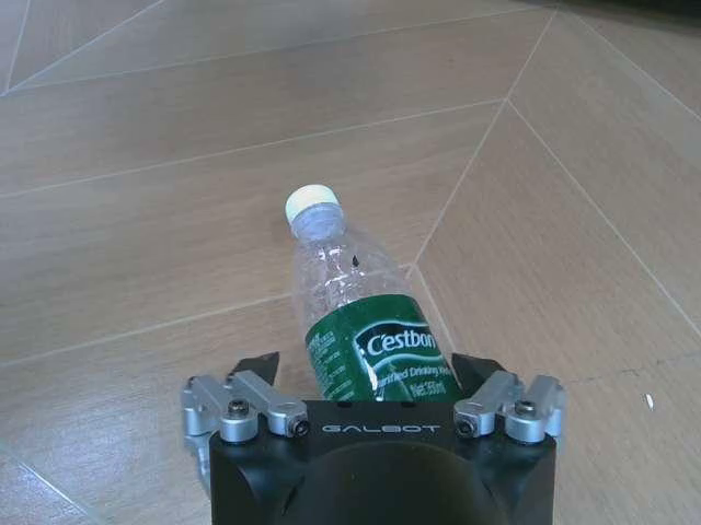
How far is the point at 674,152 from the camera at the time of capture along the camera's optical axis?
0.285m

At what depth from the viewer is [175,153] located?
1.027ft

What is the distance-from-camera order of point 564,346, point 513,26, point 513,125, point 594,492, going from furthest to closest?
point 513,26, point 513,125, point 564,346, point 594,492

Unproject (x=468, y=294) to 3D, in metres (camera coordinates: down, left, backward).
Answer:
(0.021, -0.091, -0.320)

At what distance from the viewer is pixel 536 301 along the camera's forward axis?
0.952ft

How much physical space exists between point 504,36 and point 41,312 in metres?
0.425

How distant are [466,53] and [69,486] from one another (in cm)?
43.3

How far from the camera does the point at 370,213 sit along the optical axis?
0.332 m

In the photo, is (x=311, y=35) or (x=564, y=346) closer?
(x=564, y=346)

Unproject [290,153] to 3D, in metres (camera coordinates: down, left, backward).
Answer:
(-0.085, 0.041, -0.326)

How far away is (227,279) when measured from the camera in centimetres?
31.0

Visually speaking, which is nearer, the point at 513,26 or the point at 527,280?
the point at 527,280

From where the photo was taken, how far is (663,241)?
264 millimetres

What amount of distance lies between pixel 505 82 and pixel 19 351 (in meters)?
0.409

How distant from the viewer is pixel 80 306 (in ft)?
0.930

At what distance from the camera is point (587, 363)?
0.262m

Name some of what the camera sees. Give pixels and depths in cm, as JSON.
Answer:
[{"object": "herringbone wood floor", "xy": [133, 219], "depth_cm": 29.8}]

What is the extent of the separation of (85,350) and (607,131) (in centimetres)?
39.0
